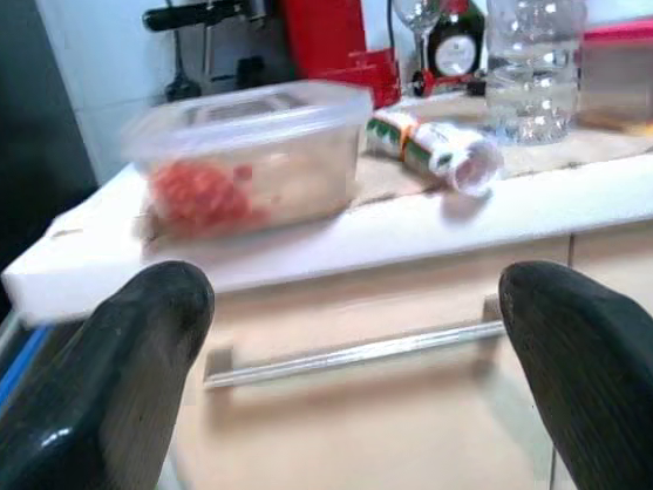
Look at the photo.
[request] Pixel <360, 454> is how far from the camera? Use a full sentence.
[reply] The camera is separated from pixel <360, 454> by 36.5 centimeters.
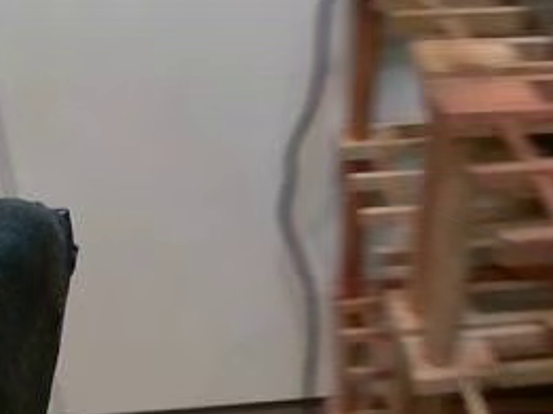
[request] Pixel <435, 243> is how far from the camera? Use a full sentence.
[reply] The camera is separated from pixel <435, 243> by 42.6 centimeters.
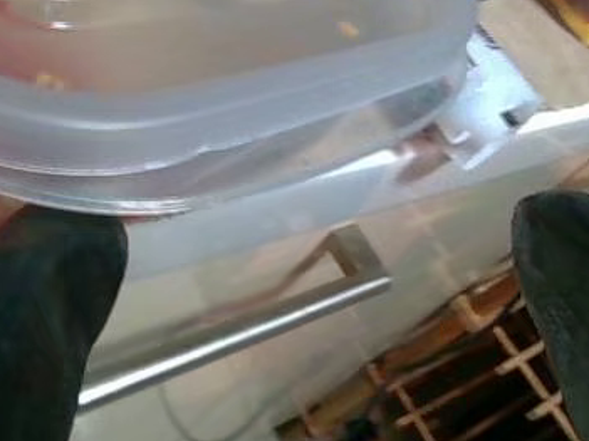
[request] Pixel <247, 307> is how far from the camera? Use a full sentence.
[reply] The camera is separated from pixel <247, 307> by 29.8 centimeters.
